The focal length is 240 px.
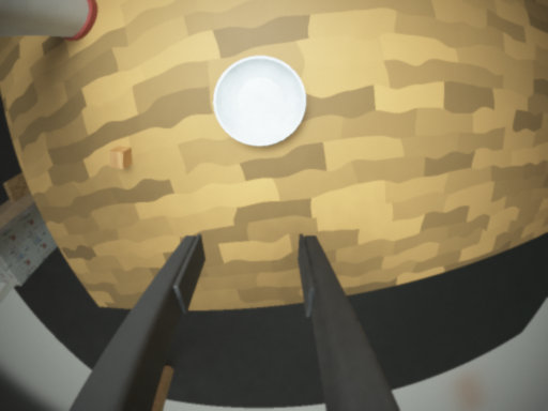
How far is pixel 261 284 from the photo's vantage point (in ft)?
1.692

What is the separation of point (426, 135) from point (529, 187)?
0.416 meters

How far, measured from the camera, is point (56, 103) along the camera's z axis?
0.324 m

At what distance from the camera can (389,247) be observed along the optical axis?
0.468 metres

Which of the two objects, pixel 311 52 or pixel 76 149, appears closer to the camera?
pixel 311 52

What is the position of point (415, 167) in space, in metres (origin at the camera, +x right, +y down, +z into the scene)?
(0.255, -0.068, 0.386)

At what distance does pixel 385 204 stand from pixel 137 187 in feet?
1.530

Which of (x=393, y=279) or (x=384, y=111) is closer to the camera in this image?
(x=384, y=111)

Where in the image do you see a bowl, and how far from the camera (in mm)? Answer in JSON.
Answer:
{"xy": [259, 101], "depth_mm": 340}

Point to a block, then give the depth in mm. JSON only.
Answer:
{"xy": [120, 157], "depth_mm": 353}

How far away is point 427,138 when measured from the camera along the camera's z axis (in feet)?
1.180

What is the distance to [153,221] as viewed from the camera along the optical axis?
0.445 meters

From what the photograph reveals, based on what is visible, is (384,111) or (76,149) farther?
(76,149)

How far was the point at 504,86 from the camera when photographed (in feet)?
0.959

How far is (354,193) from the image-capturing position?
1.351 ft

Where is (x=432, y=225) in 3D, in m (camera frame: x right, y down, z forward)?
(0.337, 0.042, 0.442)

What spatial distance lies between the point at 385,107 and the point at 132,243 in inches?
22.18

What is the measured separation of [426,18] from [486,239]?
1.757ft

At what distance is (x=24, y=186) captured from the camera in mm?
805
